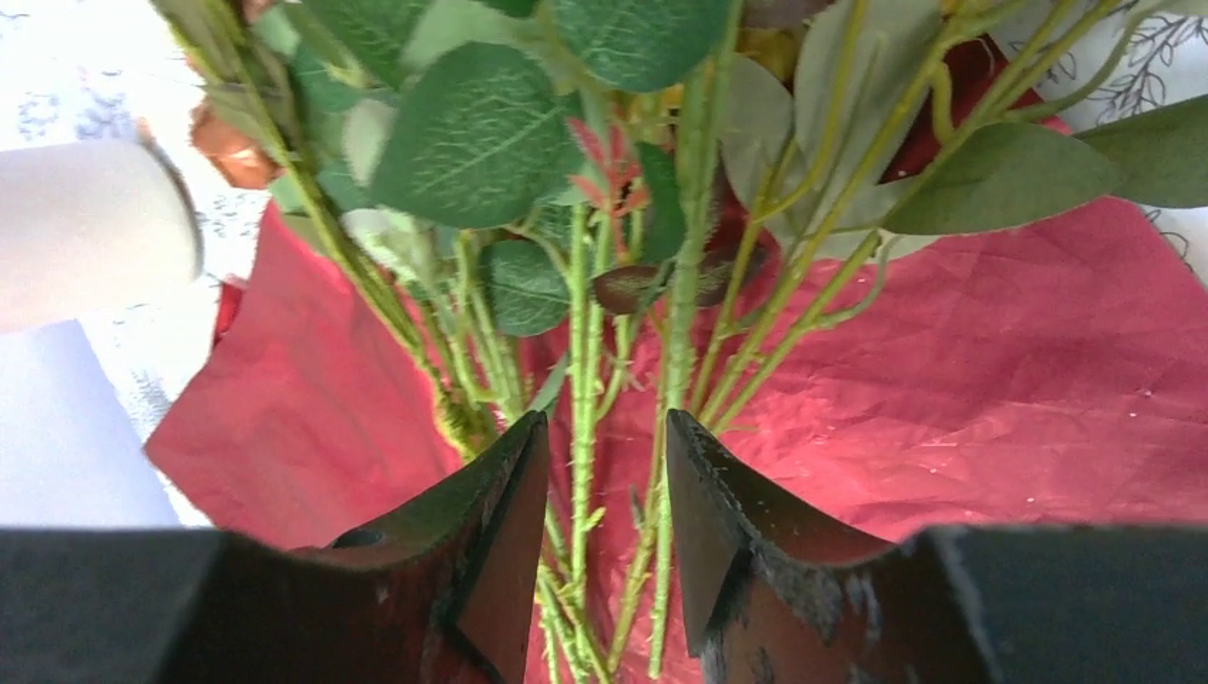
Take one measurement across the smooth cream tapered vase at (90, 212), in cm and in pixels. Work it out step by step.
Actual size ≈ 9.4 cm
Edge pixels: (81, 141), (103, 310)
Size in the image = √((103 − 81)² + (310 − 141)²) = 170 px
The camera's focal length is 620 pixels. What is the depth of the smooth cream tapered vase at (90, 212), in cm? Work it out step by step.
Distance from the camera = focal length × actual size / size in the image = 620 × 9.4 / 170 = 34.3 cm
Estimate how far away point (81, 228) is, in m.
0.32
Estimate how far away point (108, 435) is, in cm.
64.4
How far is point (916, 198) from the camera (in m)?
0.13
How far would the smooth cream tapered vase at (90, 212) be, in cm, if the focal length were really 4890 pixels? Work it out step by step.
Distance from the camera = focal length × actual size / size in the image = 4890 × 9.4 / 170 = 270.4 cm
